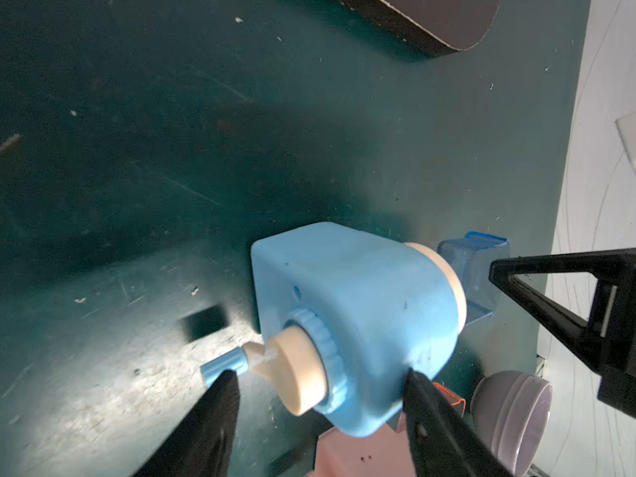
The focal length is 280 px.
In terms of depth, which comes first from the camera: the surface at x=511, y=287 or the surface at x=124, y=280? The surface at x=124, y=280 is nearer the lens.
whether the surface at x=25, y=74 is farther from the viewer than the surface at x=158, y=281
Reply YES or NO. NO
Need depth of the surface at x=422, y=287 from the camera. It's roughly 4.1 inches from the lens.
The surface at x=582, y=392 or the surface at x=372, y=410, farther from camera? The surface at x=582, y=392 is the more distant one.
